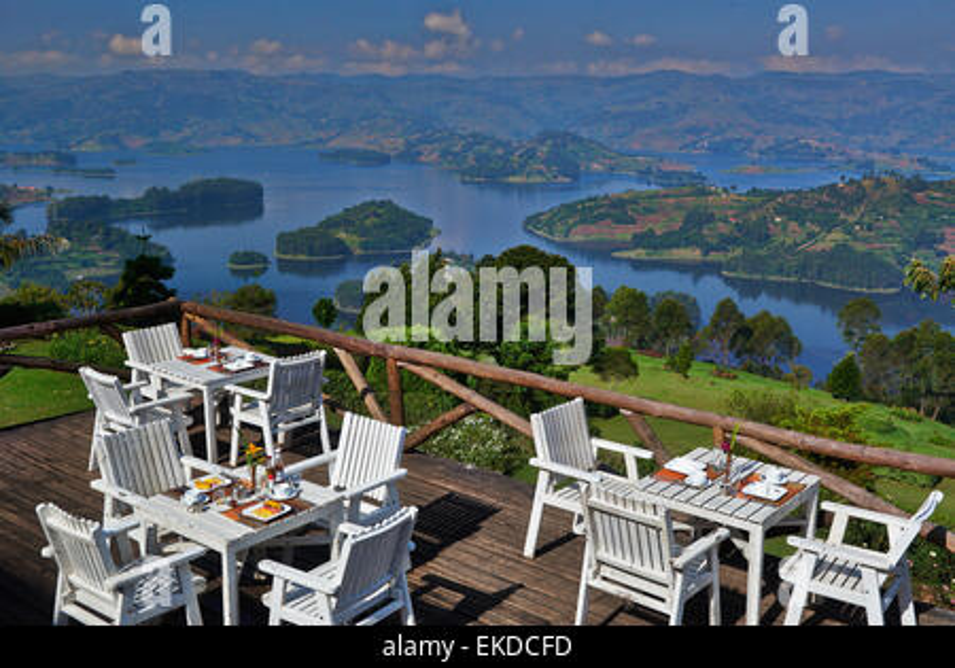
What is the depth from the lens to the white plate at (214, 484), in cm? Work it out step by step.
Edges: (191, 486), (231, 480)
Physical span across the view ≈ 18.3 cm
Apparent span = √((231 − 191)² + (486 − 480)²) = 40 px
Focal length ≈ 840 px
Depth = focal length × physical span ÷ apparent span = 840 × 18.3 ÷ 40 = 384.3 cm
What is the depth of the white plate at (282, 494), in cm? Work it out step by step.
Edges: (270, 493), (299, 493)
Physical span across the view ≈ 12.8 cm
Apparent span = 299 − 270 = 29 px
Depth = focal length × physical span ÷ apparent span = 840 × 12.8 ÷ 29 = 370.8 cm
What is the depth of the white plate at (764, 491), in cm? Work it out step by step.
Edges: (745, 485), (785, 495)
Physical span across the view ≈ 18.4 cm
Apparent span = √((785 − 745)² + (495 − 485)²) = 41 px
Depth = focal length × physical span ÷ apparent span = 840 × 18.4 ÷ 41 = 377.0 cm
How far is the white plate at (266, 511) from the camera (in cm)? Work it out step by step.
Edges: (245, 517), (289, 504)
Physical span across the view ≈ 19.1 cm
Apparent span = √((289 − 245)² + (517 − 504)²) = 46 px
Depth = focal length × physical span ÷ apparent span = 840 × 19.1 ÷ 46 = 348.8 cm
